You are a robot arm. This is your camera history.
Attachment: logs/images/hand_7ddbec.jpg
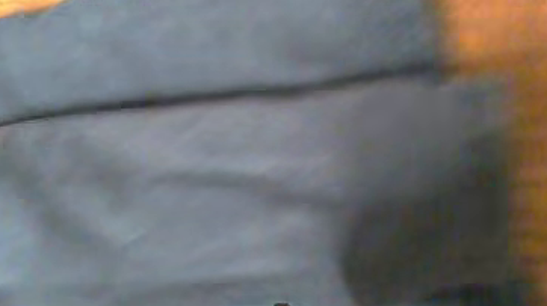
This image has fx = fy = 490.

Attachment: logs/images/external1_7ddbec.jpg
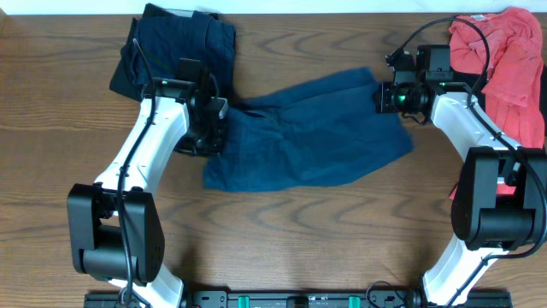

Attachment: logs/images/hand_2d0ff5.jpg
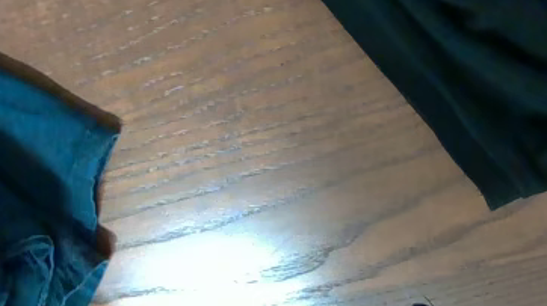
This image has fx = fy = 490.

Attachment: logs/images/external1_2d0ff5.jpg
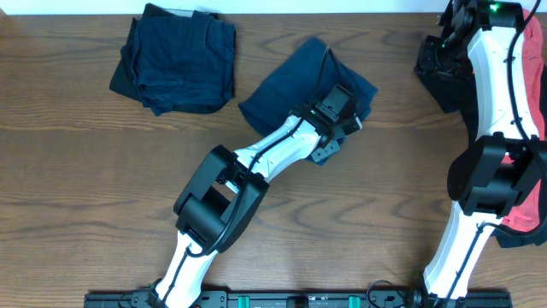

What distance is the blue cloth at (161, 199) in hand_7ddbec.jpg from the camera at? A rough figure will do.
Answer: Roughly 7 inches.
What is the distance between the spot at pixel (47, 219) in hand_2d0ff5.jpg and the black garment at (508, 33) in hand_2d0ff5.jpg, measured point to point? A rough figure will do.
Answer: It's about 9 inches.
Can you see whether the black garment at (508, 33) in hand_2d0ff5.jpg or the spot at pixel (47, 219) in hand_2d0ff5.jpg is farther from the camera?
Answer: The spot at pixel (47, 219) in hand_2d0ff5.jpg is more distant.
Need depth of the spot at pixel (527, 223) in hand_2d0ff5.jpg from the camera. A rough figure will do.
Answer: Around 9 inches.
